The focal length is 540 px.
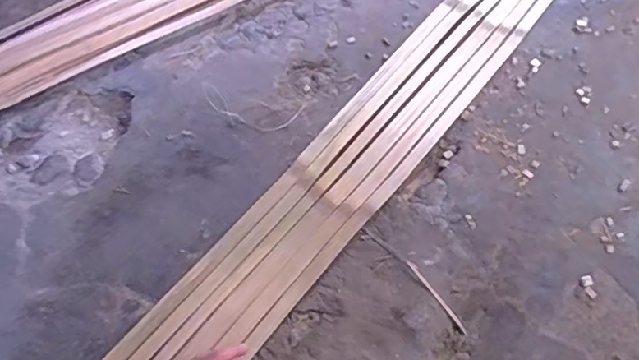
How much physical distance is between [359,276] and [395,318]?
2.78 inches

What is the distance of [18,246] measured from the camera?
712mm

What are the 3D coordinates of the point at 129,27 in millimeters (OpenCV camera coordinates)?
(-311, -247, 895)

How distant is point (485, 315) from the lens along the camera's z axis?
65.9 cm

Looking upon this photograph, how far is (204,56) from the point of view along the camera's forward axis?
880 mm

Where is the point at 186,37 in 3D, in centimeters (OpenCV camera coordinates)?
(-21.9, -23.3, 90.3)

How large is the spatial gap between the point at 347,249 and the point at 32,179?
18.58 inches

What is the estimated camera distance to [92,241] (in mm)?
719

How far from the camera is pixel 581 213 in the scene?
0.733 m

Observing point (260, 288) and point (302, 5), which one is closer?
point (260, 288)

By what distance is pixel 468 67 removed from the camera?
34.53 inches

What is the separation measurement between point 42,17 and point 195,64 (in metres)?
0.291

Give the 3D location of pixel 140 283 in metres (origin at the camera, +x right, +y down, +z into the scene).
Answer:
(-0.232, 0.135, 0.687)

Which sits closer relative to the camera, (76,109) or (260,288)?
(260,288)

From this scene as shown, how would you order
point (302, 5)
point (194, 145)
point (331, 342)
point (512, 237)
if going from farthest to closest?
1. point (302, 5)
2. point (194, 145)
3. point (512, 237)
4. point (331, 342)

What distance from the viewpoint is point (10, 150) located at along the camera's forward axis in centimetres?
80.3

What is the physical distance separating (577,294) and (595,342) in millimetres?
62

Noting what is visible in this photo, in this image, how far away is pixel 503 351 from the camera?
0.635 meters

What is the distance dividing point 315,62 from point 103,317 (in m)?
0.503

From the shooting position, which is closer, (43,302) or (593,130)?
(43,302)

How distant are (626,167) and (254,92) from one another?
0.559 m

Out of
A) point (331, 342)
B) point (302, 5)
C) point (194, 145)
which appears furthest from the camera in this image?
point (302, 5)

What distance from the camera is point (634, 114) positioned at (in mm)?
822
